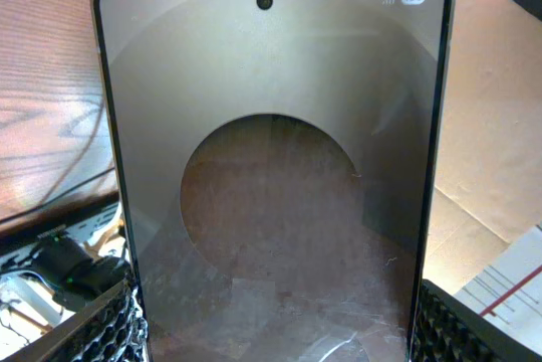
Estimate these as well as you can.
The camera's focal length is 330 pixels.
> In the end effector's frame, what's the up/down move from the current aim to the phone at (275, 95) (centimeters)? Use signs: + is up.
+5.6
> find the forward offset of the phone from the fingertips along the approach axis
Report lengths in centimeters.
0.8
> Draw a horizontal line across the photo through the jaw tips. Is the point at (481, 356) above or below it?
below
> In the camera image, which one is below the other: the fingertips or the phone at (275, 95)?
the fingertips
